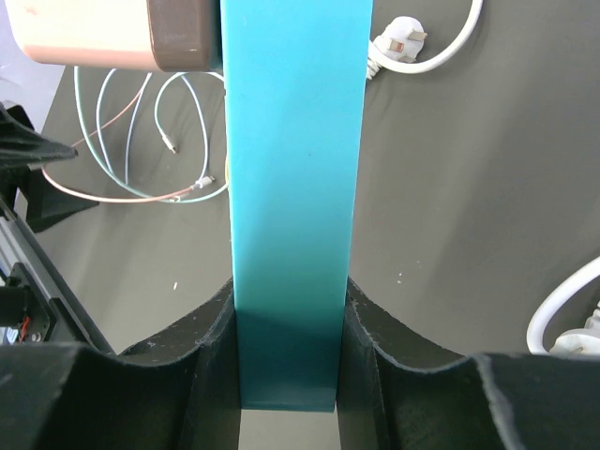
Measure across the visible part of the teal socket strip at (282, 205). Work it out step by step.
True span ≈ 3.0 cm
Edges: (231, 205), (352, 205)
Apparent span = 352 − 231 = 121 px
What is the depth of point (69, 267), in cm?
53.9
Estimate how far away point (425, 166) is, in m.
0.257
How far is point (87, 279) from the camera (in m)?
0.501
